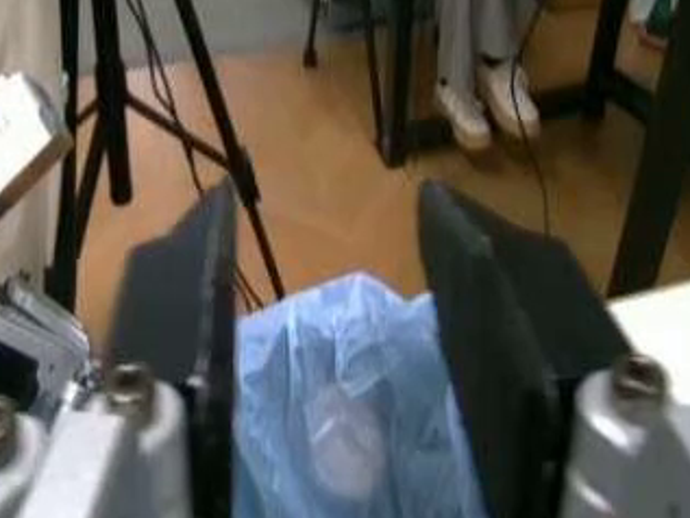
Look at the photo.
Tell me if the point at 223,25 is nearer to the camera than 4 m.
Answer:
Yes.
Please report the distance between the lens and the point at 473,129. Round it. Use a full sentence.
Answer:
Measured from the camera, the point at 473,129 is 2.0 m away.
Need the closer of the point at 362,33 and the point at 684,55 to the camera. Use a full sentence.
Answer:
Between the point at 362,33 and the point at 684,55, the lens is nearest to the point at 684,55.
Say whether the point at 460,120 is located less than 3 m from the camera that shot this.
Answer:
Yes.
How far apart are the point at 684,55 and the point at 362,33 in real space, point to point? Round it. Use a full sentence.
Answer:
The 3D distance between the point at 684,55 and the point at 362,33 comes to 1.6 m.
